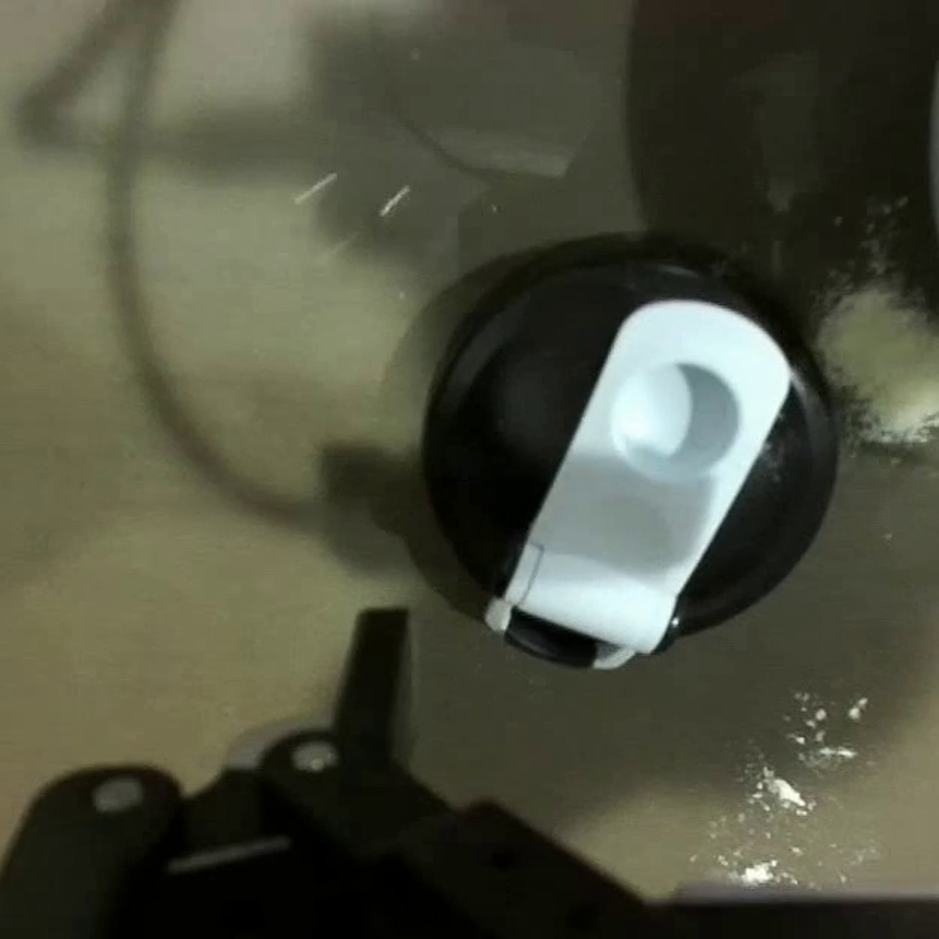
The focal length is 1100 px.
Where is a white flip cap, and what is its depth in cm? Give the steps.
Position in the image: (689, 393)
Opposite edges: (577, 632), (728, 309)
Size in pixels = sqrt((728 - 577)^2 + (632 - 309)^2) = 357 px
Real size: about 7.7 cm
Depth = focal length * real size / size in pixels = 1100 * 7.7 / 357 = 23.7 cm
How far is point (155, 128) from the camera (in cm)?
24.8
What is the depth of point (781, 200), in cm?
24.5
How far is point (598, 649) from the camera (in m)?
0.261
